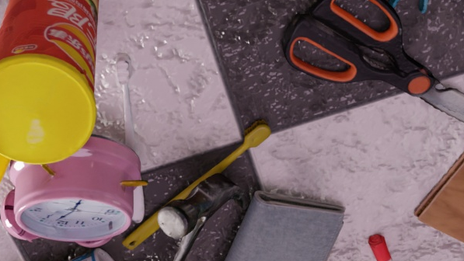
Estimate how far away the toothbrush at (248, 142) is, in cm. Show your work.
Opposite edges: (128, 249), (268, 124)
True size parallel to the image plane ≈ 17.9 cm
Size in pixels = √((268 − 128)² + (249 − 124)²) = 188 px
Focal length ≈ 710 px
Distance from the camera = focal length × true size / size in pixels = 710 × 17.9 / 188 = 67.6 cm
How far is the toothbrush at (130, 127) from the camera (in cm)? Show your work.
Opposite edges: (124, 53), (141, 220)
True size parallel to the image plane ≈ 15.5 cm
Size in pixels = √((141 − 124)² + (220 − 53)²) = 168 px
Distance from the camera = focal length × true size / size in pixels = 710 × 15.5 / 168 = 65.5 cm
